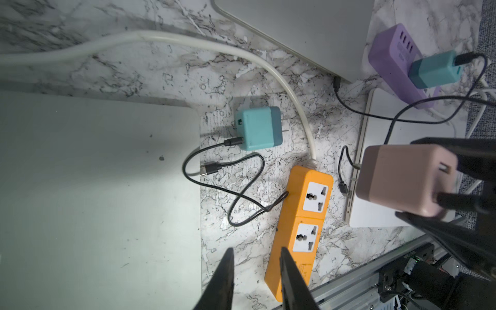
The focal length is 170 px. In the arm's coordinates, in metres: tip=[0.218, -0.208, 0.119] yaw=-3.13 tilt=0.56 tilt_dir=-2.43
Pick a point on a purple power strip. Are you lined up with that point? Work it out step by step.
Purple power strip: at (393, 54)
Spot straight below the gripper: (211, 196)
Offset right in the image: about 0.257 m
Offset up in the image: about 0.169 m
Image right, in the arm's axes = (cos(yaw), sin(yaw)) = (cos(-3.13), sin(-3.13)) = (-1.000, -0.012)
Image up, in the arm's axes = (-sin(yaw), cos(yaw)) = (0.012, -1.000)
Move = offset right * image right + offset up * image up = 0.257 * (-1.000, -0.012) + 0.169 * (0.012, -1.000) = (-0.255, -0.172) m
Target = tip + move = (0.218, -0.208) + (-0.255, -0.172) = (-0.037, -0.380) m
Length of the move = sqrt((-0.255)^2 + (-0.172)^2) = 0.308 m
Lined up (within 0.02 m)? 0.308 >= 0.02, so no
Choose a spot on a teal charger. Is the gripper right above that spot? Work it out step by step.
Teal charger: at (259, 127)
Spot straight below the gripper: (211, 196)
Offset right in the image: about 0.045 m
Offset up in the image: about 0.068 m
Image right, in the arm's axes = (cos(yaw), sin(yaw)) = (cos(-3.13), sin(-3.13)) = (-1.000, -0.012)
Image up, in the arm's axes = (-sin(yaw), cos(yaw)) = (0.012, -1.000)
Move = offset right * image right + offset up * image up = 0.045 * (-1.000, -0.012) + 0.068 * (0.012, -1.000) = (-0.044, -0.069) m
Target = tip + move = (0.218, -0.208) + (-0.044, -0.069) = (0.174, -0.277) m
Length of the move = sqrt((-0.044)^2 + (-0.069)^2) = 0.082 m
Lined up (within 0.02 m)? 0.082 >= 0.02, so no
